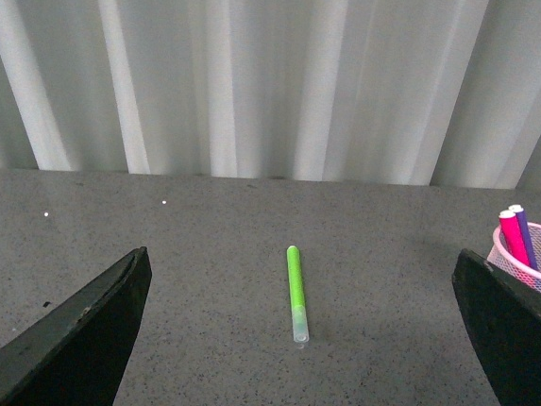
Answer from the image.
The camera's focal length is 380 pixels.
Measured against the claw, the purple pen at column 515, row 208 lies right.
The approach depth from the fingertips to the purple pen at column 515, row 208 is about 25.7 cm.
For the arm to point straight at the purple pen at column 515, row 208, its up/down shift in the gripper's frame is 15.3 cm down.
